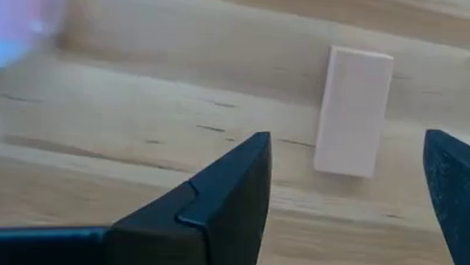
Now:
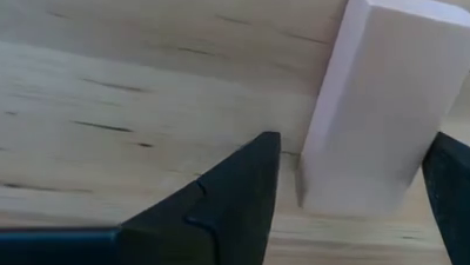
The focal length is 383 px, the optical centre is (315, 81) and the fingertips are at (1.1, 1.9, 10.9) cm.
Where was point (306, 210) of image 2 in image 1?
[319, 184]
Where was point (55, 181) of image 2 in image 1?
[183, 163]
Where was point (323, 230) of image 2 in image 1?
[334, 206]
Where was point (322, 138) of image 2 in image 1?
[323, 134]
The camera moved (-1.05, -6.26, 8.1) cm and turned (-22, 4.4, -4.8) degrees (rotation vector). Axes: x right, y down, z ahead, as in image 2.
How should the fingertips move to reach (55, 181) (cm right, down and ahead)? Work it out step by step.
Same point in image 1: (183, 163)
Lens distortion: small
With the camera's turn undone = (183, 163) rotated by (22, -4.4, 4.8) degrees = (149, 1)
Disparity in y = 1 - 181 = -180 px
Pixels from centre = 1 - 81 = -80 px
Depth = (focal length * move down - pixels from centre * move ahead) / disparity = (383 * (-6.26) - (-80) * 8.1) / (-180) = (-2397.58 - (-648)) / (-180) = -1749.58 / (-180) = 9.7 cm
Right of the camera = (x - centre x) * depth / focal length = (55 - 315) * 9.7 / 383 = -6.6 cm
Down from the camera = (y - centre y) * depth / focal length = (181 - 81) * 9.7 / 383 = 2.5 cm
From the fingertips = (right, down, depth) - fingertips = (-6.6, 2.5, 9.7) - (1.1, 1.9, 10.9) = (-7.7, 0.6, -1.2) cm
Between the fingers? no
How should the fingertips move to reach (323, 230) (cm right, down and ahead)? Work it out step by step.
Same point in image 1: (334, 206)
Lens distortion: small
With the camera's turn undone = (334, 206) rotated by (22, -4.4, 4.8) degrees = (300, 55)
Disparity in y = 55 - 230 = -175 px
Pixels from centre = 55 - 81 = -26 px
Depth = (focal length * move down - pixels from centre * move ahead) / disparity = (383 * (-6.26) - (-26) * 8.1) / (-175) = (-2397.58 - (-210.6)) / (-175) = -2186.98 / (-175) = 12.5 cm
Right of the camera = (x - centre x) * depth / focal length = (323 - 315) * 12.5 / 383 = 0.3 cm
Down from the camera = (y - centre y) * depth / focal length = (230 - 81) * 12.5 / 383 = 4.9 cm
From the fingertips = (right, down, depth) - fingertips = (0.3, 4.9, 12.5) - (1.1, 1.9, 10.9) = (-0.8, 3.0, 1.6) cm
Between the fingers? no
